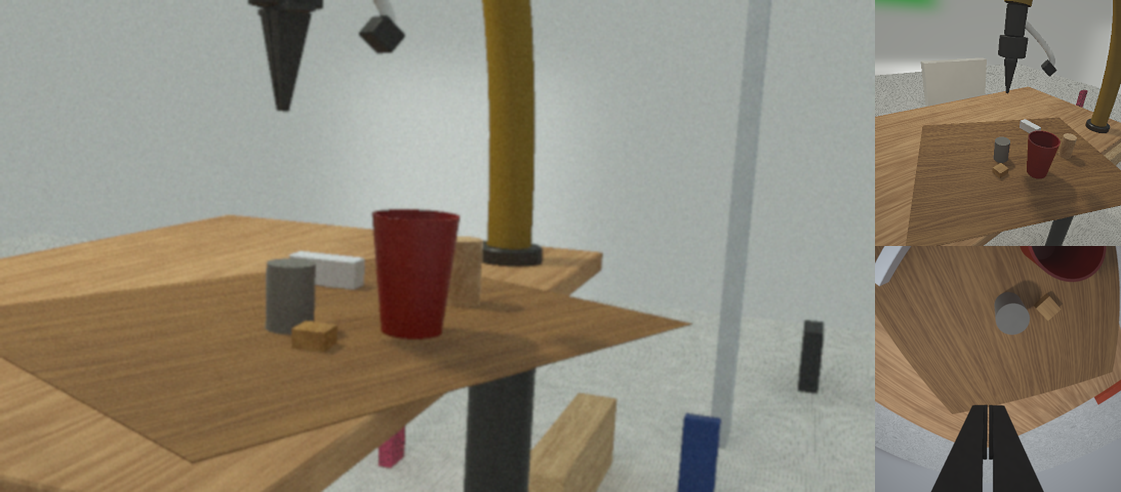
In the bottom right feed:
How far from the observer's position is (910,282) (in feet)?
0.693

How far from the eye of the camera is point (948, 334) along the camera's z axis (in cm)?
27.9

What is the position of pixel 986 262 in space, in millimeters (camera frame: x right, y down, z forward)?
(-15, -155, 204)

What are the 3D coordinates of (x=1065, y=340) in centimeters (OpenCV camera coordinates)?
(13.0, -5.4, 29.6)

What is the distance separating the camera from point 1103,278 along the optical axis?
214 mm

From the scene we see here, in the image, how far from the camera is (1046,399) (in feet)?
1.340

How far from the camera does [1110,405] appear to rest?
6.823 ft

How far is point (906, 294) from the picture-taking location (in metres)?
0.223

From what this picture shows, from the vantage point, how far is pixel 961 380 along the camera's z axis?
0.352 m

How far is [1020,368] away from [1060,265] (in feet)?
0.704

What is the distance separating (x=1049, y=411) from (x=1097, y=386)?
155mm

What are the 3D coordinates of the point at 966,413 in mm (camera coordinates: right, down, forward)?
(-85, 120, 434)

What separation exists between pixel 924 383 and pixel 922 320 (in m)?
0.160

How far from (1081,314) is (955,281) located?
220 mm

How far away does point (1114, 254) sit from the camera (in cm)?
18.3

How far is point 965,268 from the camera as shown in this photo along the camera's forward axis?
20.8 centimetres
